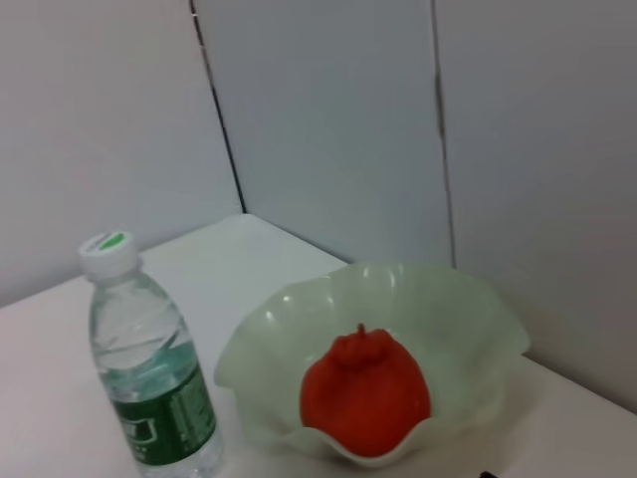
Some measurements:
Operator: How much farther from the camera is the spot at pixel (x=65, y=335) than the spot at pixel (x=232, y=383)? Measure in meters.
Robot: 0.209 m
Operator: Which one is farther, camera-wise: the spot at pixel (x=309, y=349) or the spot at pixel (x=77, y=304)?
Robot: The spot at pixel (x=77, y=304)
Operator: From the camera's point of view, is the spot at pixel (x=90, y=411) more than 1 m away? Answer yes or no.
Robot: No
